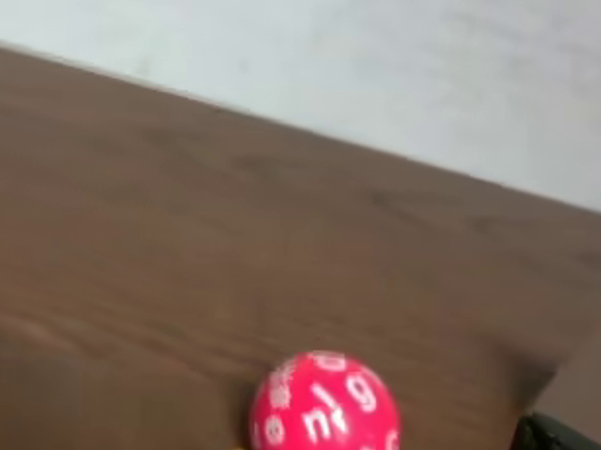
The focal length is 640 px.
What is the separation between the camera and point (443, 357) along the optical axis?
41.2 cm

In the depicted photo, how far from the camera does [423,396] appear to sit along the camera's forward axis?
0.374 meters

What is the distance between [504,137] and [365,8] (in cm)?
19.3

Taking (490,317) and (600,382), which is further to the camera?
(490,317)

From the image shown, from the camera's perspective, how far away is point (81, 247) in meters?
0.372

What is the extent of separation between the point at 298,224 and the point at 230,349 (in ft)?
0.508

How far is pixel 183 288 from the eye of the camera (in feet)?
1.229

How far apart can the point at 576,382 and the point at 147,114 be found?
382 millimetres

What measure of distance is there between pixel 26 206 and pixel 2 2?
266 millimetres

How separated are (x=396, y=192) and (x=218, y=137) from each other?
0.537 feet

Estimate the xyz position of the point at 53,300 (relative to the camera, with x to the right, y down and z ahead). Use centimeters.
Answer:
(-13.4, 4.1, 32.9)

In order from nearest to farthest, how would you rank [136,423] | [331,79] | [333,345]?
1. [136,423]
2. [333,345]
3. [331,79]

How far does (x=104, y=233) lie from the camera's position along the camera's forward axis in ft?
1.281

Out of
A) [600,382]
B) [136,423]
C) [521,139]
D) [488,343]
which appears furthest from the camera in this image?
[521,139]

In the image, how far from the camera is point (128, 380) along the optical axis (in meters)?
0.305

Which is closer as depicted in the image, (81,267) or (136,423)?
(136,423)

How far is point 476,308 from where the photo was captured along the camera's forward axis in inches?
18.49

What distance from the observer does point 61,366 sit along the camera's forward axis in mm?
296

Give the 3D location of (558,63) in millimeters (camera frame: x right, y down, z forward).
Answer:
(228, -146, 617)

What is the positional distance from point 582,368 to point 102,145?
1.142 ft

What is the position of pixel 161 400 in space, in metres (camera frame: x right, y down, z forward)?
(-0.068, 0.085, 0.302)

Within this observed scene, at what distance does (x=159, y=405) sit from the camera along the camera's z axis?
29.9 cm

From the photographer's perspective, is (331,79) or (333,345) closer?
(333,345)
